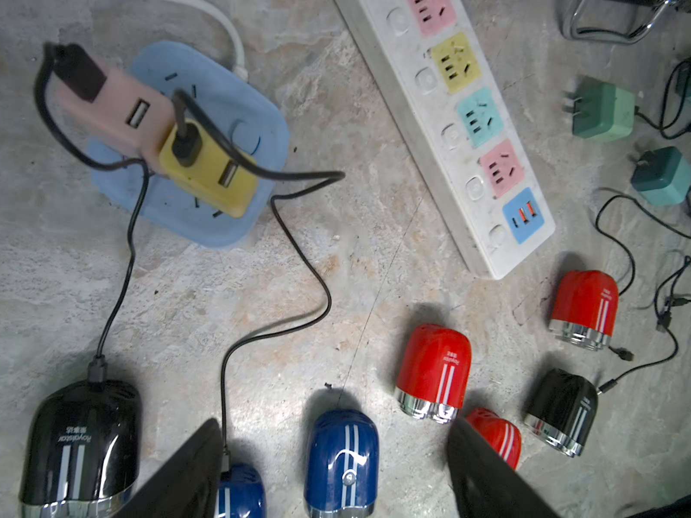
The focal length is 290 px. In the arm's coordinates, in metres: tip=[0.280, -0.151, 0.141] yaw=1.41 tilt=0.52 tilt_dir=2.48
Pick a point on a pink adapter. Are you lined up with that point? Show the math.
Pink adapter: pixel (114, 106)
Where the gripper would land: (289, 335)
Error right in the picture: about -0.082 m
Error up in the picture: about 0.113 m
Picture right, in the arm's axes = (cos(yaw), sin(yaw)) = (cos(1.41), sin(1.41)) = (0.160, 0.987)
Picture up, in the arm's axes = (-sin(yaw), cos(yaw)) = (-0.987, 0.160)
Move = error right * picture right + error up * picture up = -0.082 * (0.160, 0.987) + 0.113 * (-0.987, 0.160) = (-0.125, -0.063) m
New position = tip + move = (0.280, -0.151) + (-0.125, -0.063) = (0.155, -0.214) m
Length of the move = sqrt((-0.125)^2 + (-0.063)^2) = 0.140 m
Lined up (within 0.02 m)? 0.140 >= 0.02, so no
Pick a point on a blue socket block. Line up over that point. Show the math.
Blue socket block: pixel (239, 106)
Where the gripper would land: (289, 335)
Error right in the picture: about -0.033 m
Error up in the picture: about 0.143 m
Picture right, in the arm's axes = (cos(yaw), sin(yaw)) = (cos(1.41), sin(1.41)) = (0.160, 0.987)
Picture up, in the arm's axes = (-sin(yaw), cos(yaw)) = (-0.987, 0.160)
Move = error right * picture right + error up * picture up = -0.033 * (0.160, 0.987) + 0.143 * (-0.987, 0.160) = (-0.146, -0.010) m
New position = tip + move = (0.280, -0.151) + (-0.146, -0.010) = (0.134, -0.161) m
Length of the move = sqrt((-0.146)^2 + (-0.010)^2) = 0.146 m
Lined up before moving (within 0.02 m)? 0.146 >= 0.02, so no
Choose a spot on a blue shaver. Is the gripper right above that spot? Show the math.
Blue shaver: pixel (239, 491)
Where the gripper would land: (289, 335)
Error right in the picture: about -0.036 m
Error up in the picture: about -0.093 m
Picture right, in the arm's axes = (cos(yaw), sin(yaw)) = (cos(1.41), sin(1.41)) = (0.160, 0.987)
Picture up, in the arm's axes = (-sin(yaw), cos(yaw)) = (-0.987, 0.160)
Move = error right * picture right + error up * picture up = -0.036 * (0.160, 0.987) + (-0.093) * (-0.987, 0.160) = (0.086, -0.050) m
New position = tip + move = (0.280, -0.151) + (0.086, -0.050) = (0.366, -0.201) m
Length of the move = sqrt(0.086^2 + (-0.050)^2) = 0.099 m
Lined up (within 0.02 m)? 0.099 >= 0.02, so no
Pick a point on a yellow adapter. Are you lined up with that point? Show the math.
Yellow adapter: pixel (213, 180)
Where the gripper would land: (289, 335)
Error right in the picture: about -0.044 m
Error up in the picture: about 0.087 m
Picture right, in the arm's axes = (cos(yaw), sin(yaw)) = (cos(1.41), sin(1.41)) = (0.160, 0.987)
Picture up, in the arm's axes = (-sin(yaw), cos(yaw)) = (-0.987, 0.160)
Move = error right * picture right + error up * picture up = -0.044 * (0.160, 0.987) + 0.087 * (-0.987, 0.160) = (-0.093, -0.030) m
New position = tip + move = (0.280, -0.151) + (-0.093, -0.030) = (0.187, -0.181) m
Length of the move = sqrt((-0.093)^2 + (-0.030)^2) = 0.098 m
Lined up (within 0.02 m)? 0.098 >= 0.02, so no
